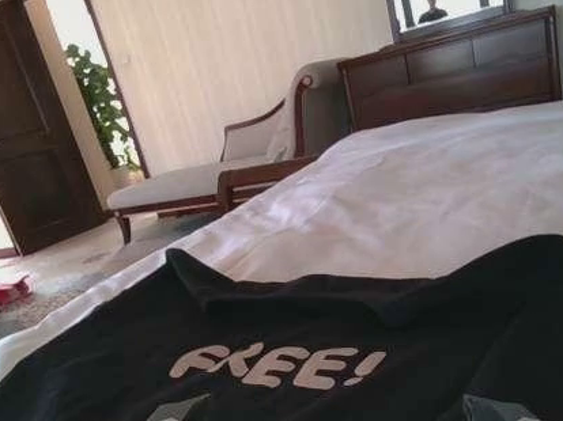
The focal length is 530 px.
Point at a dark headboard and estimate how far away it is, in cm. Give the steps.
Location: (497, 63)
Endpoints: (346, 84), (557, 53)
Size in pixels = √((557 − 346)² + (84 − 53)²) = 213 px
True size ≈ 112.3 cm
Depth = focal length × true size / size in pixels = 530 × 112.3 / 213 = 279.4 cm
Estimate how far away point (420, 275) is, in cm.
52.9
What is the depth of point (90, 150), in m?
5.04
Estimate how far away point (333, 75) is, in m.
3.08
